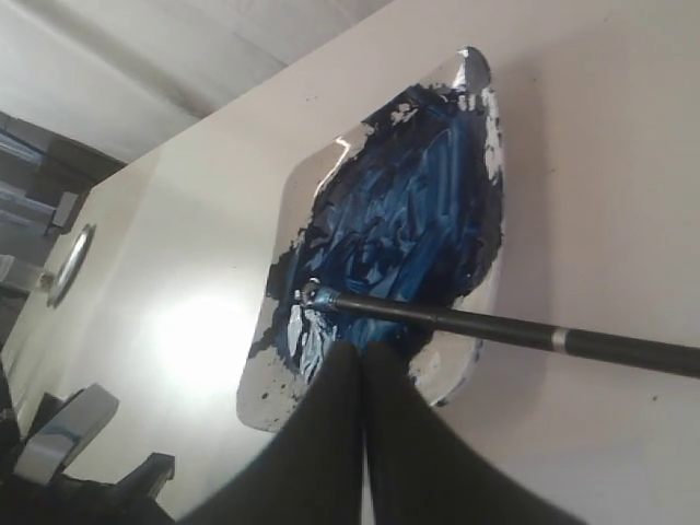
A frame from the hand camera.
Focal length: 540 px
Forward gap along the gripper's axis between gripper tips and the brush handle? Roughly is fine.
Along the tool axis, the brush handle sits beyond the tool tip by 30 mm.
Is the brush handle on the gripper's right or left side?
To grasp the brush handle, the jaws have to slide right.
